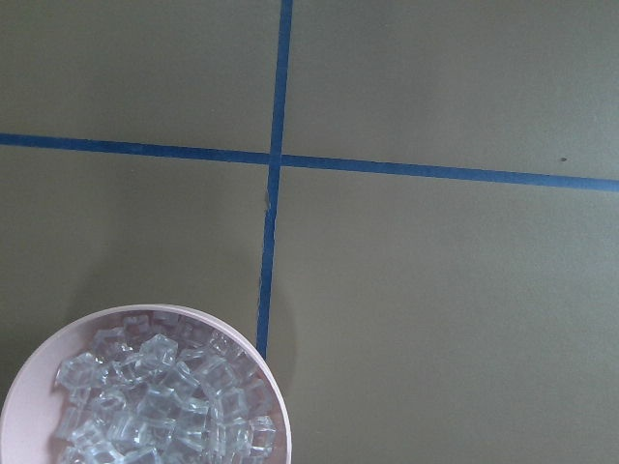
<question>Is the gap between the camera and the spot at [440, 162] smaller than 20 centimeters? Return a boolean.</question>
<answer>false</answer>
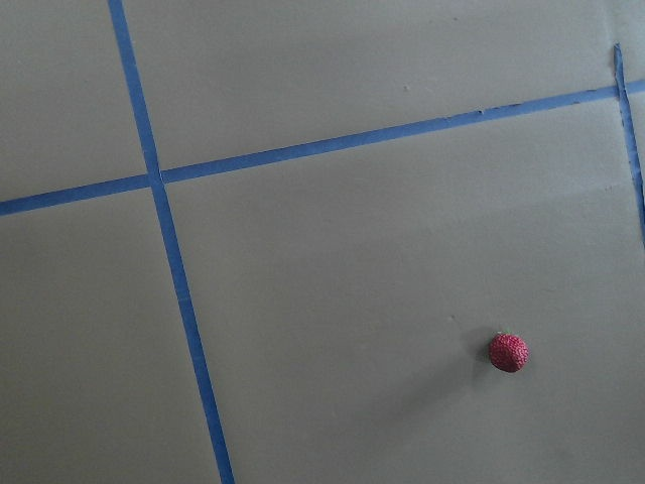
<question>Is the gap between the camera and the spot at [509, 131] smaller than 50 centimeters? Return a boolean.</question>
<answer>true</answer>
